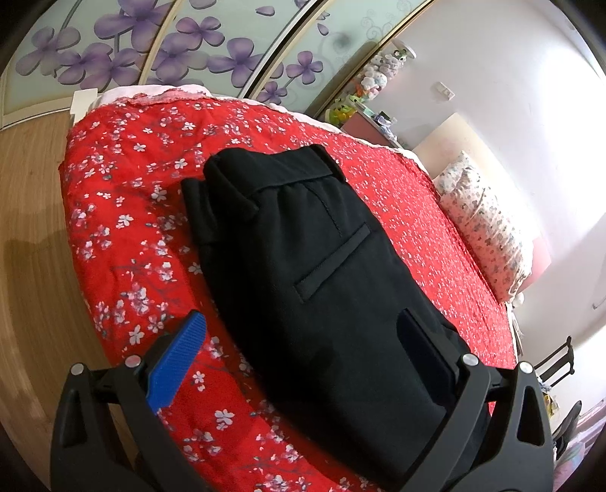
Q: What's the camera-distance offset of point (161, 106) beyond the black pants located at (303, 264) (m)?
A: That's about 0.03 metres.
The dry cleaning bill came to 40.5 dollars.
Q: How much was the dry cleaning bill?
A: 40.5 dollars
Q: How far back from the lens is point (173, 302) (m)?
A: Depth: 0.12 metres.
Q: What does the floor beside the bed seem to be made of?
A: The floor seems to be made of wood or a wood-look laminate.
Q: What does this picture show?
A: An open gripper is held over a dark garment lying on a bed with a red floral cover, with flower-decorated sliding doors in the background.
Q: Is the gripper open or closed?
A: It is open.
